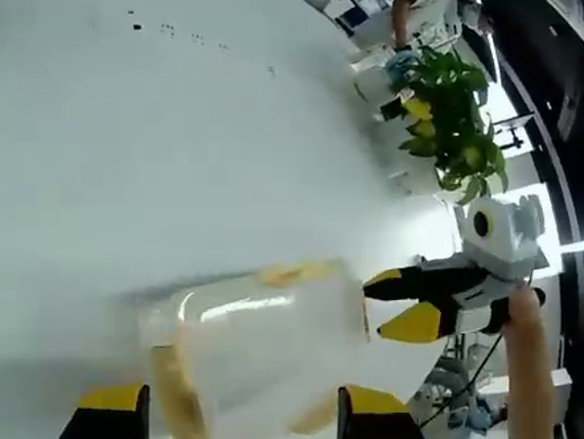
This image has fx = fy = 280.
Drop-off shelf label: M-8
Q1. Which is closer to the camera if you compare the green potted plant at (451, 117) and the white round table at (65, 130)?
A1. The white round table

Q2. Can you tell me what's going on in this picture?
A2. A pale, see-through container lies on a white tabletop near yellow-tipped grippers, with a leafy plant and a cluttered room in the background.

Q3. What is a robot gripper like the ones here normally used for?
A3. Grasping and moving objects

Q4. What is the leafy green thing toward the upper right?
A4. A plant

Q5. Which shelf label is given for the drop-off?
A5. The drop-off shelf label is M-8.

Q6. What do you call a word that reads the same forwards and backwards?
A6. A word that reads the same both ways is called a palindrome.

